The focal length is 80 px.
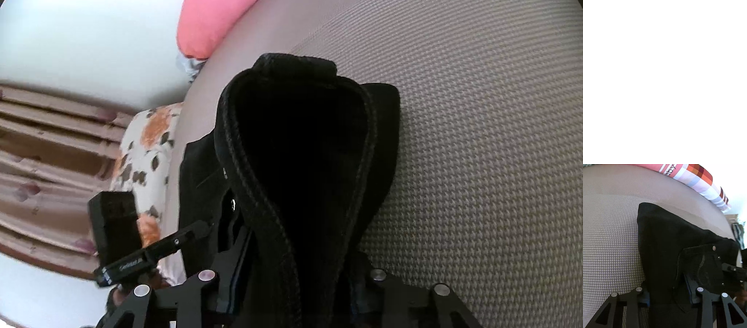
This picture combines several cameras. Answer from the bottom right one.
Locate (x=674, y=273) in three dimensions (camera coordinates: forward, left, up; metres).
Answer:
(0.112, -0.012, -0.037)

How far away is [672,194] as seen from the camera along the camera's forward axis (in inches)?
9.67

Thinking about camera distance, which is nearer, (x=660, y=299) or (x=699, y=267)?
(x=660, y=299)

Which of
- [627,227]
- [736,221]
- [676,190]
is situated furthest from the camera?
[736,221]

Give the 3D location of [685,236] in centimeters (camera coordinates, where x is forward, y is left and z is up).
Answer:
(13.7, -3.4, 1.6)

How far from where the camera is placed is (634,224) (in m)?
0.15

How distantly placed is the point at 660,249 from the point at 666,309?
8.6 centimetres

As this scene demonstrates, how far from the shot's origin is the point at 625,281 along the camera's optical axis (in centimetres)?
10.7

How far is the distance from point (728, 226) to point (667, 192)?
57.5cm

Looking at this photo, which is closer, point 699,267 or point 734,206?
point 699,267

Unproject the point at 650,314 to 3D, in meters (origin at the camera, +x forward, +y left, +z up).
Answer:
(0.089, 0.022, -0.095)

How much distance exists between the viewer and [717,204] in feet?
1.57

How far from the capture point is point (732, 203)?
1.728 ft

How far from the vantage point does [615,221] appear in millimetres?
130

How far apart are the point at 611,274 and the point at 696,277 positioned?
0.13m

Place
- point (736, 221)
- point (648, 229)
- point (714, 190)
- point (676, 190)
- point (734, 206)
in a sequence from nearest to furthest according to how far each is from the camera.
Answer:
point (648, 229)
point (676, 190)
point (714, 190)
point (734, 206)
point (736, 221)

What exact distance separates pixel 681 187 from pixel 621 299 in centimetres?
41.8

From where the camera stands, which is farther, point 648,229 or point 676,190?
point 676,190

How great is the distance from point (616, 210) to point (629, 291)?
0.14 meters

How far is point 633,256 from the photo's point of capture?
12.6cm

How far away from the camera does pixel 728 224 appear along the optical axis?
52.9 centimetres

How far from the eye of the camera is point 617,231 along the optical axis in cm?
12.6
